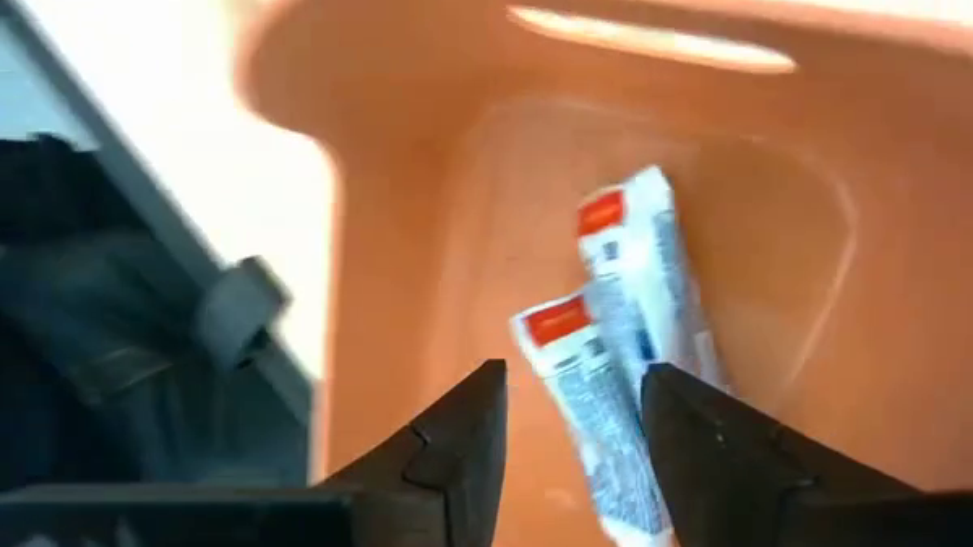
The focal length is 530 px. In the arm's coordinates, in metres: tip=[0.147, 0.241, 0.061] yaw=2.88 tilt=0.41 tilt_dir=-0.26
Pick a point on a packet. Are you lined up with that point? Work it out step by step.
Packet: pixel (642, 289)
Spot straight below the gripper: (620, 308)
Offset right in the picture ~ 0.005 m
Offset up in the picture ~ 0.006 m
Picture right, in the arm's axes = (cos(yaw), sin(yaw)) = (cos(2.88), sin(2.88)) = (-0.966, 0.259)
Picture up, in the arm's axes = (-sin(yaw), cos(yaw)) = (-0.259, -0.966)
Move = offset right * picture right + offset up * picture up = 0.005 * (-0.966, 0.259) + 0.006 * (-0.259, -0.966) = (-0.006, -0.005) m
Goal = tip + move = (0.147, 0.241) + (-0.006, -0.005) = (0.141, 0.236) m
Length of the move = sqrt((-0.006)**2 + (-0.005)**2) = 0.008 m
Lined up (within 0.02 m)? 0.008 < 0.02, so yes
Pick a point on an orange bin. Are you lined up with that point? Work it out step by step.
Orange bin: pixel (848, 158)
Spot straight below the gripper: (620, 308)
Offset right in the picture ~ 0.049 m
Offset up in the picture ~ 0.042 m
Picture right, in the arm's axes = (cos(yaw), sin(yaw)) = (cos(2.88), sin(2.88)) = (-0.966, 0.259)
Picture up, in the arm's axes = (-sin(yaw), cos(yaw)) = (-0.259, -0.966)
Move = offset right * picture right + offset up * picture up = 0.049 * (-0.966, 0.259) + 0.042 * (-0.259, -0.966) = (-0.058, -0.028) m
Goal = tip + move = (0.147, 0.241) + (-0.058, -0.028) = (0.089, 0.213) m
Length of the move = sqrt((-0.058)**2 + (-0.028)**2) = 0.064 m
Lined up (within 0.02 m)? 0.064 >= 0.02, so no
